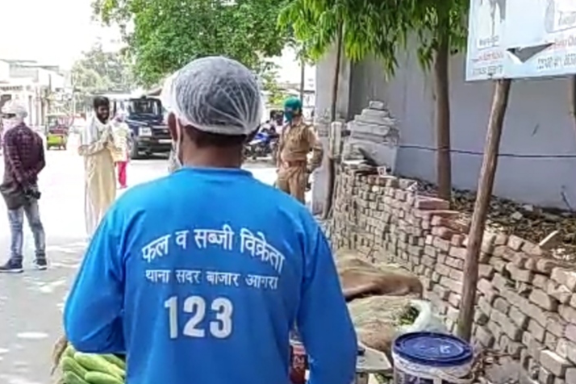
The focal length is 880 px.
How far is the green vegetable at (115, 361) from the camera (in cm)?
299.5
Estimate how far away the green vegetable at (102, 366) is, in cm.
291.0
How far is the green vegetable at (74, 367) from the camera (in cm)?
292.4
